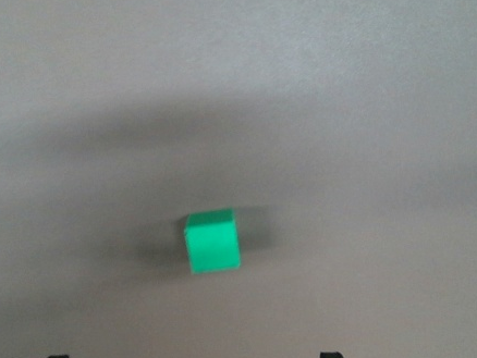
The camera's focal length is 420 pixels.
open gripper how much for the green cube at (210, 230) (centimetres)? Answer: 3.6 cm wide.
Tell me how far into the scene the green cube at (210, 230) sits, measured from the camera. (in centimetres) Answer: The depth is 29.6 cm.
